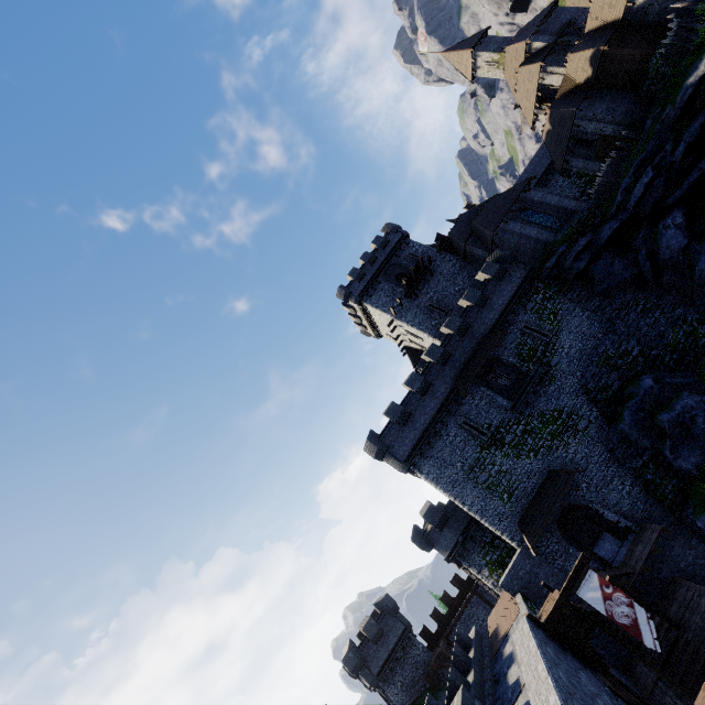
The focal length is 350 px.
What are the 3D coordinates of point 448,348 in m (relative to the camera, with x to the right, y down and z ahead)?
(8.11, -0.32, 29.67)

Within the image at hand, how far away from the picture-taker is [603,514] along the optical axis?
22.6 m

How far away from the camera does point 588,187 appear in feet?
149

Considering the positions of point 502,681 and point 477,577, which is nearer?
point 502,681

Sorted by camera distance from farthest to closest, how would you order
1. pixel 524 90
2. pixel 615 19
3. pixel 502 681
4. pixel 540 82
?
pixel 524 90 > pixel 540 82 > pixel 615 19 > pixel 502 681

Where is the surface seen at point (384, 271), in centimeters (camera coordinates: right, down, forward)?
(387, -965, 4203)

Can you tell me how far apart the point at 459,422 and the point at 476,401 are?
84.2 inches

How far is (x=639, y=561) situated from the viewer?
63.9 ft

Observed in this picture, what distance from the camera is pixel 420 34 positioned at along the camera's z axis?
157ft

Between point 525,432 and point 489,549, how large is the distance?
10133 millimetres

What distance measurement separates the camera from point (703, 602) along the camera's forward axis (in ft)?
56.4

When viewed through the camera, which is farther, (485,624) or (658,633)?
(485,624)

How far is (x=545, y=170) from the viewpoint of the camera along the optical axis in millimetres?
47781

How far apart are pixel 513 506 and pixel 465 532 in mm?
6136

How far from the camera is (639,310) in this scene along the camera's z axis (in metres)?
26.1

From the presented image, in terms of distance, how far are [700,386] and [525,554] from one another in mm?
15095

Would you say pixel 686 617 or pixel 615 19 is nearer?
pixel 686 617

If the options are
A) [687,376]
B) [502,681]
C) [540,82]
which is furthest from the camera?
[540,82]

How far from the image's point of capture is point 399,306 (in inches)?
1558

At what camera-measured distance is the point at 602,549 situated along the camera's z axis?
2523 cm

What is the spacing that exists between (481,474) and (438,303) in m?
18.9

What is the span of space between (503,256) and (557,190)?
80.8 feet

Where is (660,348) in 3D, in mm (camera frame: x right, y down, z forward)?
(21440, -268, 24547)
